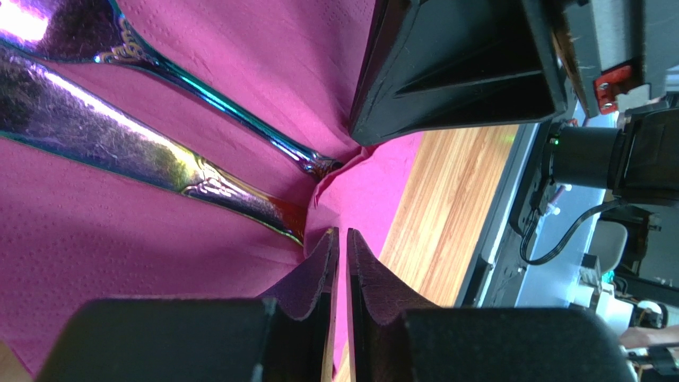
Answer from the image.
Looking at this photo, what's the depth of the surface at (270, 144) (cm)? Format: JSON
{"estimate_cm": 13.2}
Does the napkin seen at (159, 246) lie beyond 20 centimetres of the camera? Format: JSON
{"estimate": false}
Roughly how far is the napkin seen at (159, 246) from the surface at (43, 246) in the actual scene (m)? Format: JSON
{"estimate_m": 0.029}
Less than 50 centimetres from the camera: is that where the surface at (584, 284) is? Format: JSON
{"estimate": false}
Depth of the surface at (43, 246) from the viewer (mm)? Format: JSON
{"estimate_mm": 89}
